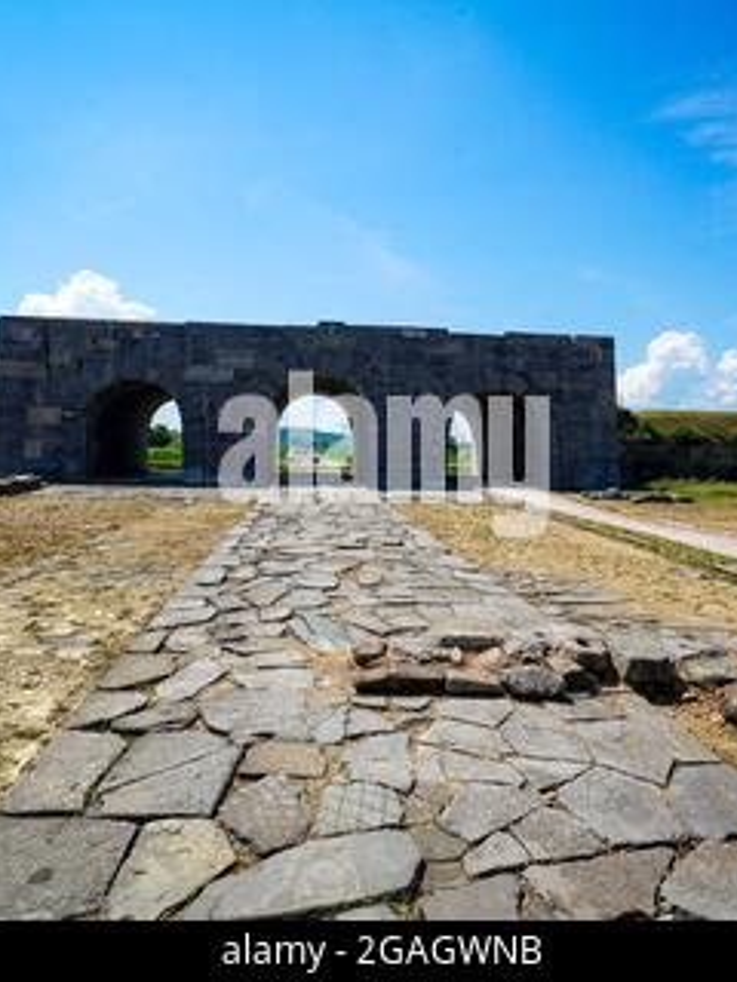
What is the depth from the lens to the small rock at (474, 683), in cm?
366.8
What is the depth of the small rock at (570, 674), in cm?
379.7
